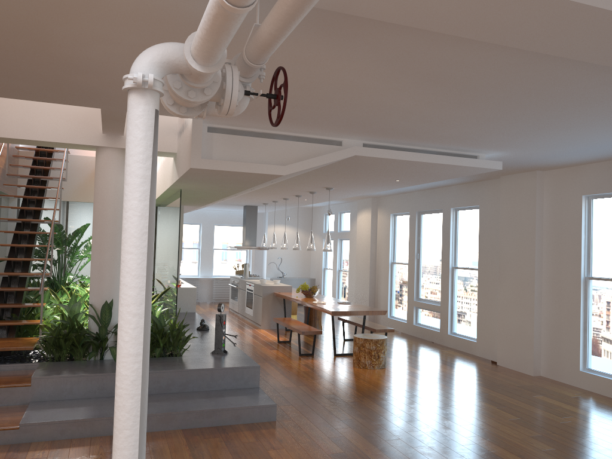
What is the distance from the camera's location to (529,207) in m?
7.12

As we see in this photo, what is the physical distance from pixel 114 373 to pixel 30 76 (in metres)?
2.71

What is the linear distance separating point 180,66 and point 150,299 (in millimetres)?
822

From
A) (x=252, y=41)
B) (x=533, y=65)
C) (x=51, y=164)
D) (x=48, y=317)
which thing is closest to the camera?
(x=252, y=41)

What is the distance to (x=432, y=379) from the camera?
21.6 feet

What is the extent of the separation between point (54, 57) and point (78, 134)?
2.32 meters

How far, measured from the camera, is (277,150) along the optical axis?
16.8ft

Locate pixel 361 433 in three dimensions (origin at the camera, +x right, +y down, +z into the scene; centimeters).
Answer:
(48, 176, 458)

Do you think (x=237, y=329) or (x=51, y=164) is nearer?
(x=51, y=164)

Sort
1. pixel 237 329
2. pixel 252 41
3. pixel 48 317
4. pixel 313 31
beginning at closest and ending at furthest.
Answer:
pixel 252 41, pixel 313 31, pixel 48 317, pixel 237 329

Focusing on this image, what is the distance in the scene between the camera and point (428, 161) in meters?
5.57

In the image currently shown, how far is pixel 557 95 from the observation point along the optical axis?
3689 mm

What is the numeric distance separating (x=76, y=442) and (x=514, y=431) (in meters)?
3.73

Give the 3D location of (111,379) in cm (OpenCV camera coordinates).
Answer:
(-180, 139, 492)

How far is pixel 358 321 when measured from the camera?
8856 millimetres

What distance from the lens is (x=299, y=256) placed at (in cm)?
1500

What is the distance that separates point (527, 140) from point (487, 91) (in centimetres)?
181

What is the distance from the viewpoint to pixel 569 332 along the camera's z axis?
6.58 metres

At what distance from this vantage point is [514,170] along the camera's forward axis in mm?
7043

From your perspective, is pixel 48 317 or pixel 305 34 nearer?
pixel 305 34

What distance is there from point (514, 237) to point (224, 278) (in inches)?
360

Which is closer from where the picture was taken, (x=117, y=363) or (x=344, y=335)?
(x=117, y=363)

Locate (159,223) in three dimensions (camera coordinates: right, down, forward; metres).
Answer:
(-2.52, -0.11, 9.13)
